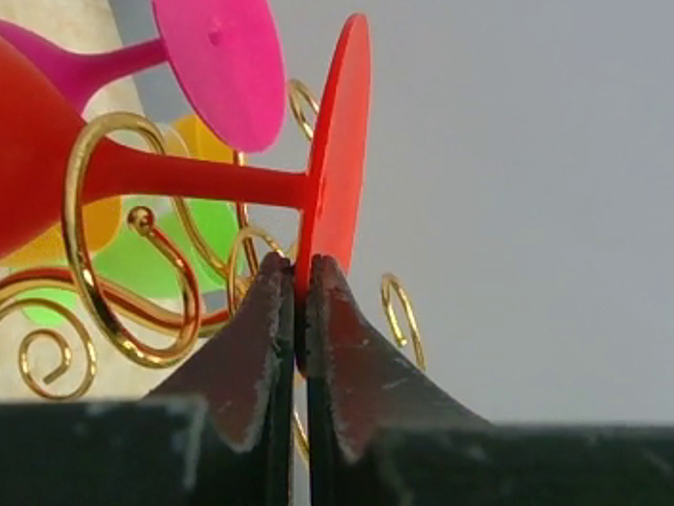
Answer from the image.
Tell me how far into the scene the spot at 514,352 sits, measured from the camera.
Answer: 82.9 centimetres
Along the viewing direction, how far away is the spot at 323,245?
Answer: 14.9 centimetres
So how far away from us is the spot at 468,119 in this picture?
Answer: 78.7 centimetres
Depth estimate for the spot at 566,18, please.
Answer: 73.8 centimetres
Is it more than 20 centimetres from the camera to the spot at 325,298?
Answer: No
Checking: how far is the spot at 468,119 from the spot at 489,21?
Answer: 10.3 centimetres
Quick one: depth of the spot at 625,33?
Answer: 72.7 centimetres
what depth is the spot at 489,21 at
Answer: 76.0 centimetres
